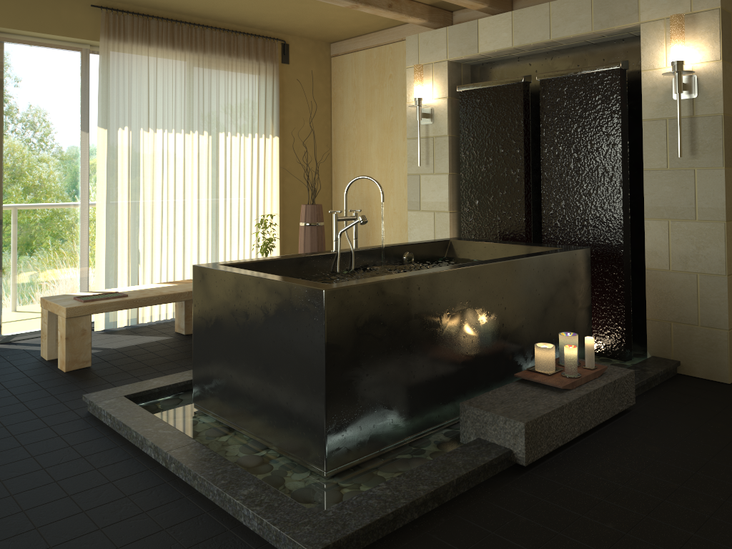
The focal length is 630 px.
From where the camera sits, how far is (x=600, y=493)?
2.45 metres

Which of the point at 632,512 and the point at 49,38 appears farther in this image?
the point at 49,38

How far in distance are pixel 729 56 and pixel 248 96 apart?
3.80 meters

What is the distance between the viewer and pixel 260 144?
19.2 ft

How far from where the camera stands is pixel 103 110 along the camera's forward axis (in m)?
4.87

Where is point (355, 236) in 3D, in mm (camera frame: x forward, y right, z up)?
(3915, -64, 177)

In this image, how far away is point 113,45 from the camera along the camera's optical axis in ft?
16.0

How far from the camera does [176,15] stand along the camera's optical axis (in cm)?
525

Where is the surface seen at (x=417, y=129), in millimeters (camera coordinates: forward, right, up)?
(5042, 412, 1075)

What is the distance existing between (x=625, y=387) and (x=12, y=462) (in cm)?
290

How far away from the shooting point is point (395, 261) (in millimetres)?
4128

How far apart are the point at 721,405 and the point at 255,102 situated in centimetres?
439

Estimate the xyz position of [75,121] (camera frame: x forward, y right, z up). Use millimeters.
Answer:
(4939, -2264, 1120)

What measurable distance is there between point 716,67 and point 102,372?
4.05 meters

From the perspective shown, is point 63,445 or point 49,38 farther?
point 49,38

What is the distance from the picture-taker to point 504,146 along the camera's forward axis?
461 centimetres

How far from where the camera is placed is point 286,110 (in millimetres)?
6087

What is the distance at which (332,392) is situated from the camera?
2.54m

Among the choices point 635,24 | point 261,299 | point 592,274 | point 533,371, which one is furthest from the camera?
point 592,274

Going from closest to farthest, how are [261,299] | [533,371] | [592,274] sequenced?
[261,299] < [533,371] < [592,274]

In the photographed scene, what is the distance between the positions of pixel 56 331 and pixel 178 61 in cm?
240

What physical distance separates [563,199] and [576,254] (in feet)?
2.11
